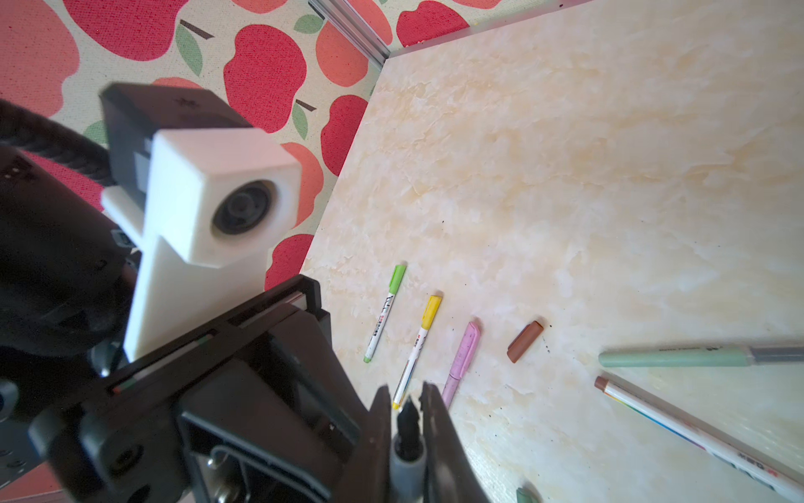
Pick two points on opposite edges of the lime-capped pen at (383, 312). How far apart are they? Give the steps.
Real size ~ 14.1 cm
Edges: (365, 361), (402, 264)
Apparent size = sqrt((402 - 365)**2 + (361 - 264)**2) = 104 px
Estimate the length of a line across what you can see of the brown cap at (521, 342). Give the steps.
Real size ~ 4.2 cm
Edges: (509, 358), (538, 323)
Apparent size = sqrt((538 - 509)**2 + (358 - 323)**2) = 45 px
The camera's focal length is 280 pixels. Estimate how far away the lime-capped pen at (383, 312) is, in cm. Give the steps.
Depth = focal length * real size / apparent size = 280 * 14.1 / 104 = 38.0 cm
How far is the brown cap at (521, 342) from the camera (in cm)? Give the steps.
Depth = focal length * real size / apparent size = 280 * 4.2 / 45 = 26.1 cm
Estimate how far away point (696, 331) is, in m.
0.200
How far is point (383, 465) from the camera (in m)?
0.062
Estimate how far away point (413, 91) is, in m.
0.525
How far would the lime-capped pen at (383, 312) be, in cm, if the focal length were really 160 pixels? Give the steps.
Depth = focal length * real size / apparent size = 160 * 14.1 / 104 = 21.7 cm
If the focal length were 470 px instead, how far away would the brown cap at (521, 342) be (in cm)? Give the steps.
Depth = focal length * real size / apparent size = 470 * 4.2 / 45 = 43.9 cm
